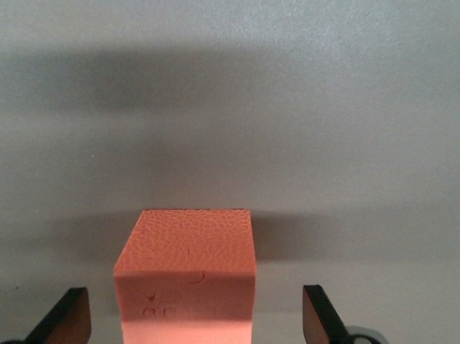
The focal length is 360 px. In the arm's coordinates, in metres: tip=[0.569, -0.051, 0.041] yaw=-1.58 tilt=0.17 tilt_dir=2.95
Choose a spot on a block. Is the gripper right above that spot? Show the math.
Block: at (186, 264)
Spot straight below the gripper: (197, 294)
Error right in the picture ≈ -0.002 m
Error up in the picture ≈ 0.024 m
Picture right, in the arm's axes = (cos(yaw), sin(yaw)) = (cos(-1.58), sin(-1.58)) = (-0.009, -1.000)
Picture up, in the arm's axes = (-sin(yaw), cos(yaw)) = (1.000, -0.009)
Move = error right × picture right + error up × picture up = -0.002 × (-0.009, -1.000) + 0.024 × (1.000, -0.009) = (0.024, 0.002) m
New position = tip + move = (0.569, -0.051) + (0.024, 0.002) = (0.593, -0.049) m
Distance to move = √(0.024² + 0.002²) = 0.024 m
Lined up (within 0.02 m)? 0.024 ≥ 0.02, so no
